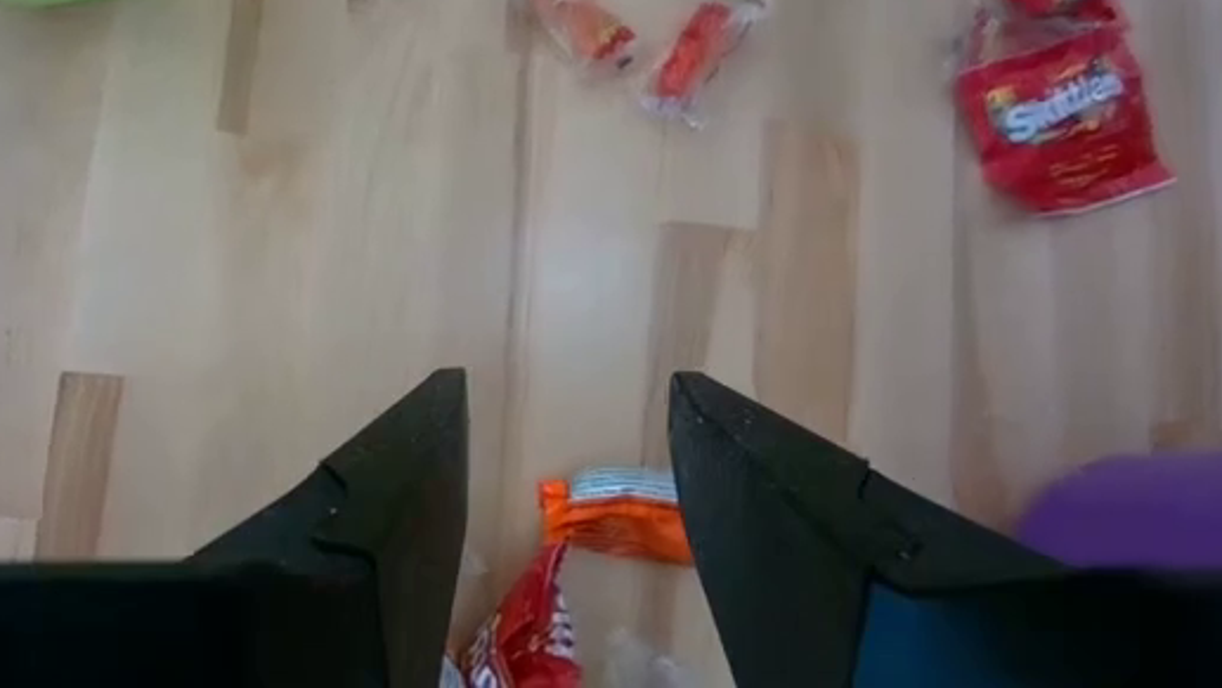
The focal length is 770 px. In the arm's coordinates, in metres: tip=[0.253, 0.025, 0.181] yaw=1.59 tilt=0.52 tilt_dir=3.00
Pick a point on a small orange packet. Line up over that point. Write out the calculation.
Small orange packet: at (608, 509)
Where the gripper would land: (485, 399)
Gap right in the picture ≈ 0.043 m
Gap up in the picture ≈ -0.039 m
Picture right, in the arm's axes = (cos(yaw), sin(yaw)) = (cos(1.59), sin(1.59)) = (-0.019, 1.000)
Picture up, in the arm's axes = (-sin(yaw), cos(yaw)) = (-1.000, -0.019)
Move = gap right × picture right + gap up × picture up = 0.043 × (-0.019, 1.000) + (-0.039) × (-1.000, -0.019) = (0.038, 0.044) m
Goal = tip + move = (0.253, 0.025) + (0.038, 0.044) = (0.291, 0.069) m
Length of the move = √(0.038² + 0.044²) = 0.058 m
Lined up before the move (within 0.02 m)? 0.058 ≥ 0.02, so no
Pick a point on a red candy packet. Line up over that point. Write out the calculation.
Red candy packet: at (1050, 98)
Where the gripper would land: (485, 399)
Gap right in the picture ≈ 0.237 m
Gap up in the picture ≈ 0.125 m
Picture right, in the arm's axes = (cos(yaw), sin(yaw)) = (cos(1.59), sin(1.59)) = (-0.019, 1.000)
Picture up, in the arm's axes = (-sin(yaw), cos(yaw)) = (-1.000, -0.019)
Move = gap right × picture right + gap up × picture up = 0.237 × (-0.019, 1.000) + 0.125 × (-1.000, -0.019) = (-0.130, 0.235) m
Goal = tip + move = (0.253, 0.025) + (-0.130, 0.235) = (0.123, 0.260) m
Length of the move = √((-0.130)² + 0.235²) = 0.269 m
Lined up before the move (within 0.02 m)? 0.269 ≥ 0.02, so no
